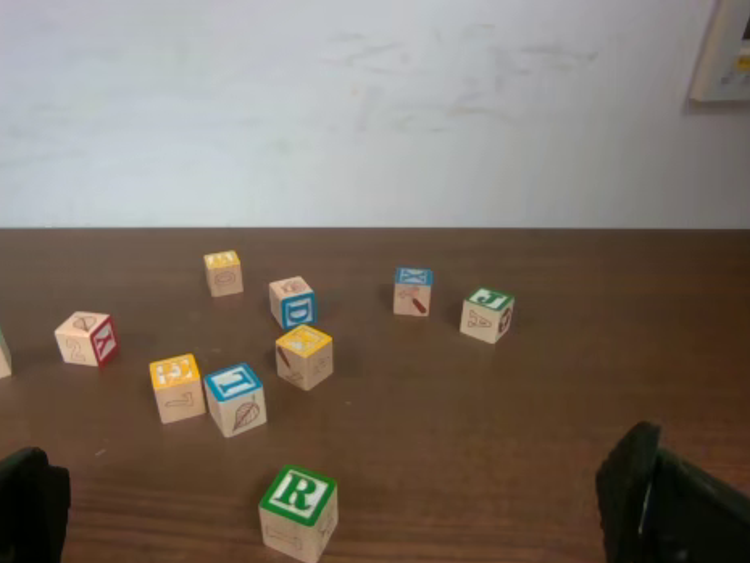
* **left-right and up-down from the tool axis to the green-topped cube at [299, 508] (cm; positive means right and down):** -0.6, 13.0
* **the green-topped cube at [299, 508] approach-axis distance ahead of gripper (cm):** 11.3
